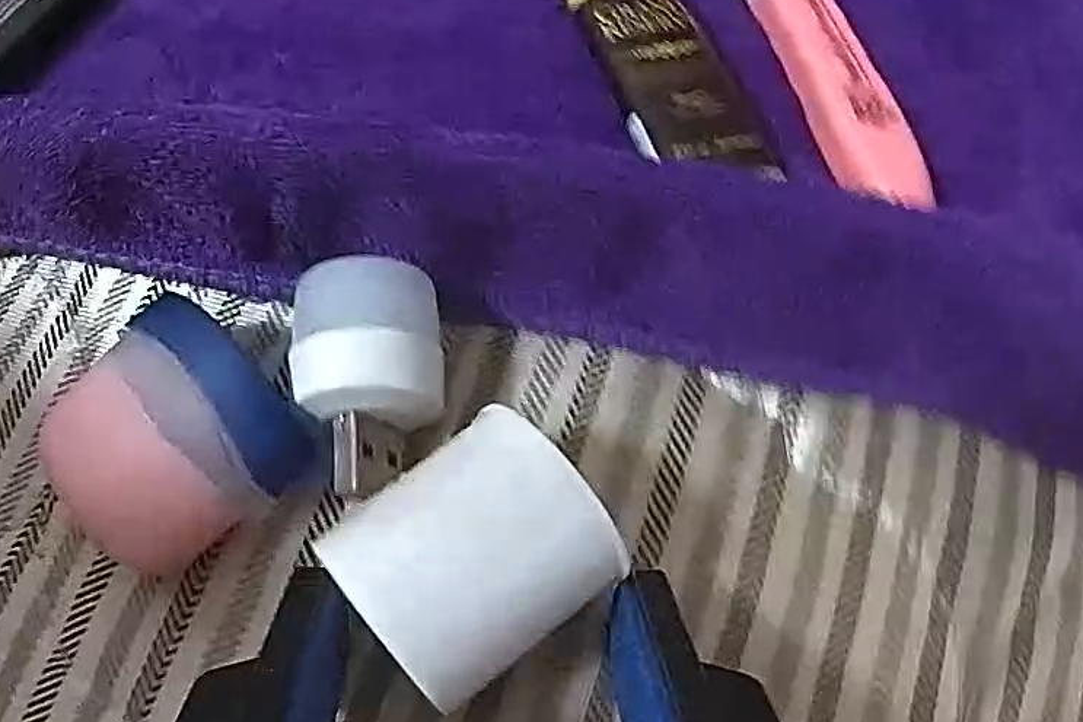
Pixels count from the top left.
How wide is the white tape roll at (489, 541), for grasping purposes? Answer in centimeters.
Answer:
around 3.2 cm
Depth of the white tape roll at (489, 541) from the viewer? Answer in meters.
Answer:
around 0.107 m
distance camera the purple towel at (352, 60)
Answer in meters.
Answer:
around 0.175 m
